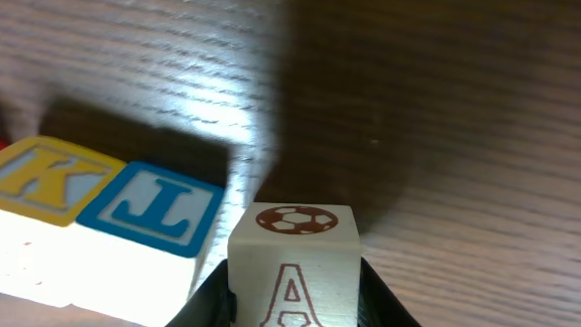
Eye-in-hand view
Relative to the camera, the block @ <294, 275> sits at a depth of 3 inches.
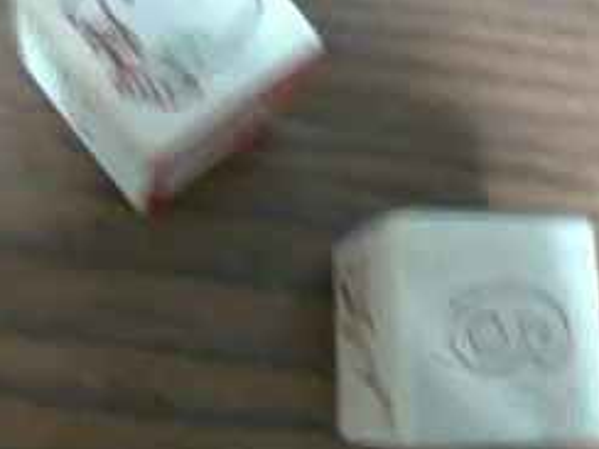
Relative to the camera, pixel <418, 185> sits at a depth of 6 inches.
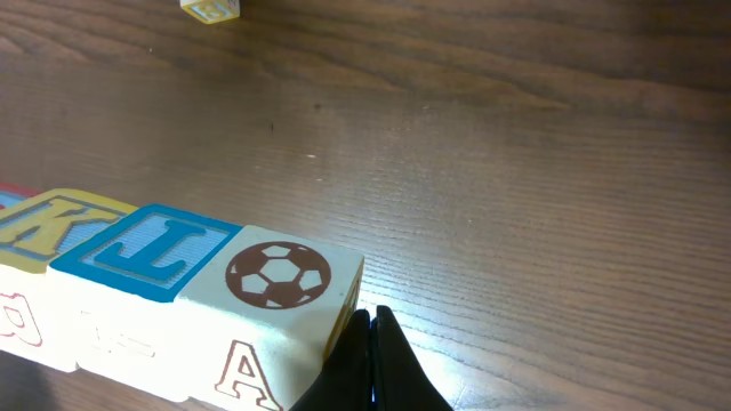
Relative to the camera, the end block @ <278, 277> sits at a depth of 3 inches.
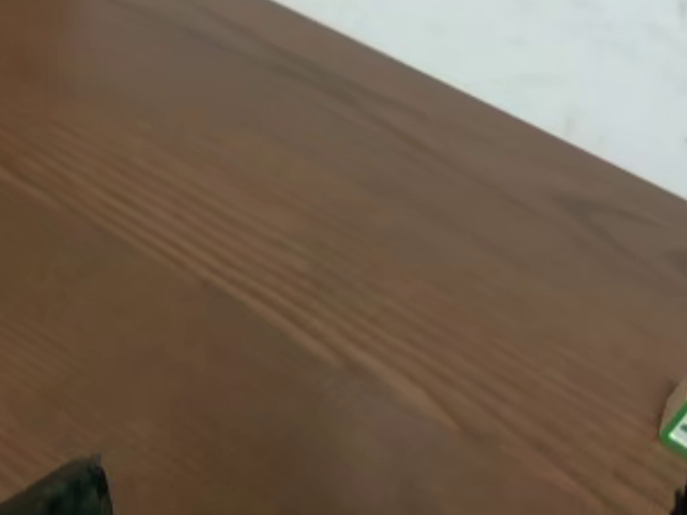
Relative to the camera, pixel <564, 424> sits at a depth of 14 inches.
